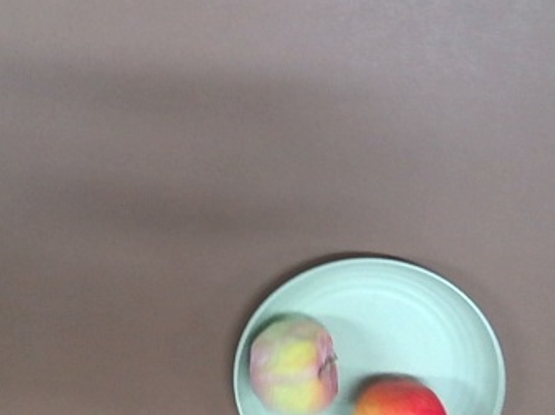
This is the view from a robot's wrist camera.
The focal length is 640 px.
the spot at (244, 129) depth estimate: 20.4 in
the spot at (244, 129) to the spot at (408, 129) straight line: 5.1 in
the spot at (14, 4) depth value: 19.9 in
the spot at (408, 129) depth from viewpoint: 20.1 in
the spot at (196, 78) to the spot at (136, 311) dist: 8.3 in
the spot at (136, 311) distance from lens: 22.2 in
